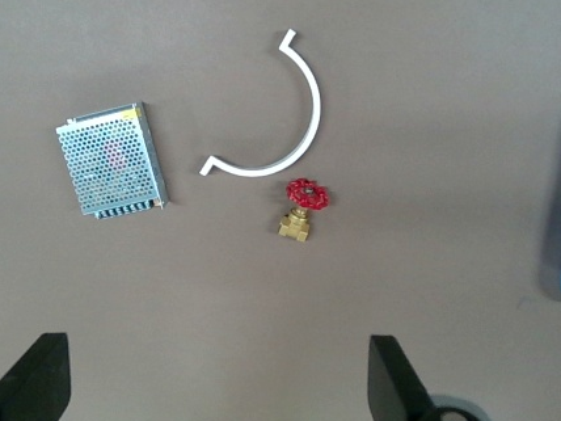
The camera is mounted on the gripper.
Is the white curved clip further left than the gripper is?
yes
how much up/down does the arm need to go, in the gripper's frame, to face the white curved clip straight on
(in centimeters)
3.4 centimetres up
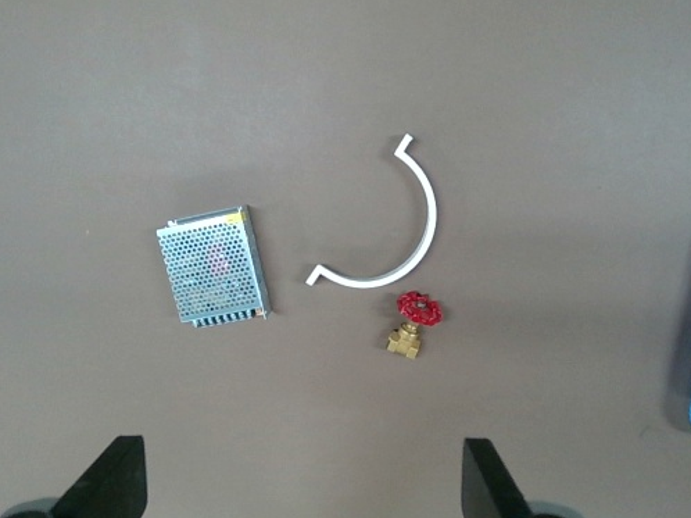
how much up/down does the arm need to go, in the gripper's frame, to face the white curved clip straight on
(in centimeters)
1.5 centimetres up
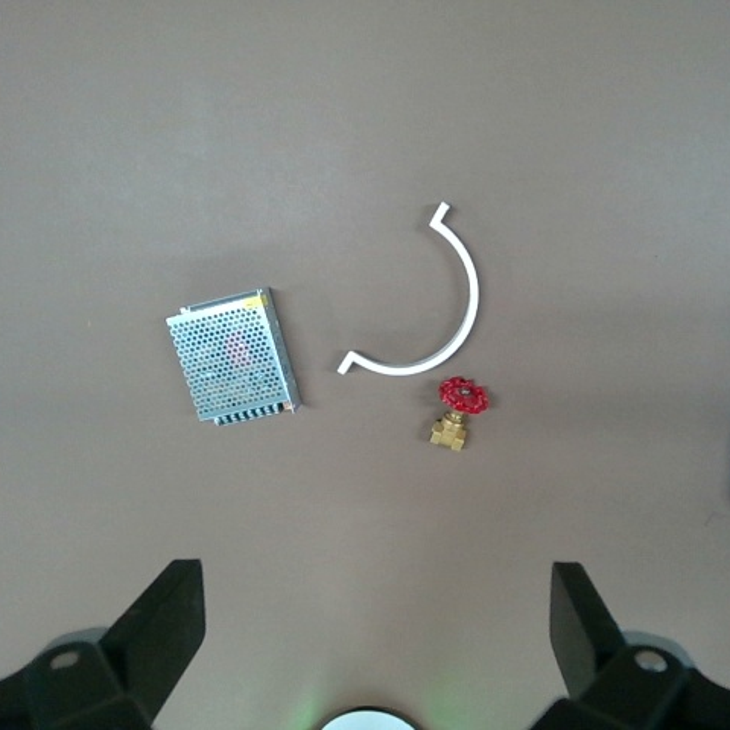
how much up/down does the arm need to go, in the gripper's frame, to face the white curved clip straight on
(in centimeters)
4.2 centimetres up
